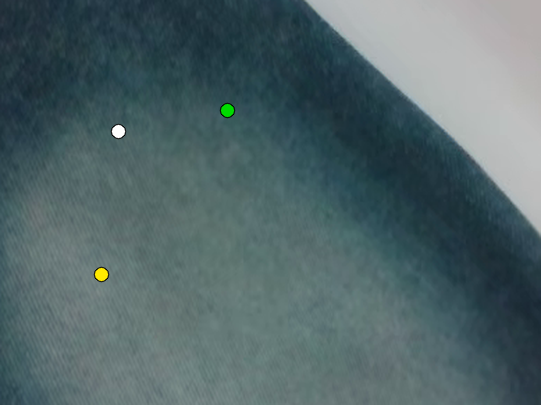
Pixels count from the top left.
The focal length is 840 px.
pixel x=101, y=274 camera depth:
215 millimeters
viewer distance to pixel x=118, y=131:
216 millimeters
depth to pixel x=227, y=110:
226 millimeters
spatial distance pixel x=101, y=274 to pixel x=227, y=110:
55 millimeters
